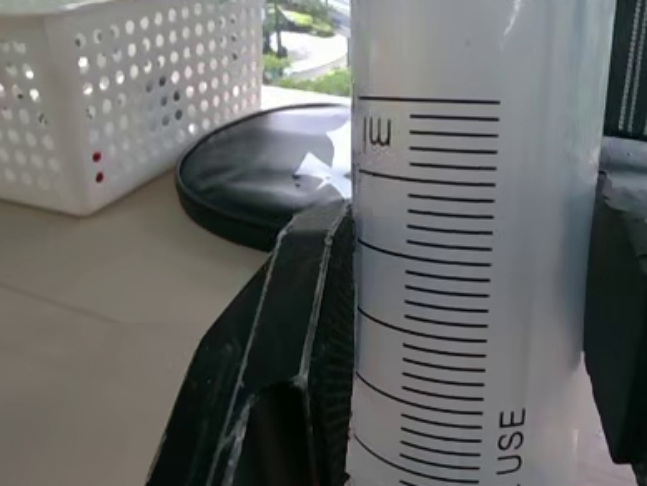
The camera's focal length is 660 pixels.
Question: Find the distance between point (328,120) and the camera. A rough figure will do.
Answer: approx. 49 cm

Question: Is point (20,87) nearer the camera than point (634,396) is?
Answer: no

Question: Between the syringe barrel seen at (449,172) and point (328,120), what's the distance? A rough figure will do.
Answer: approx. 42 cm

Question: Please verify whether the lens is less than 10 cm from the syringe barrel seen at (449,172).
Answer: yes

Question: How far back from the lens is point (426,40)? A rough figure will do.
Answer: approx. 8 cm

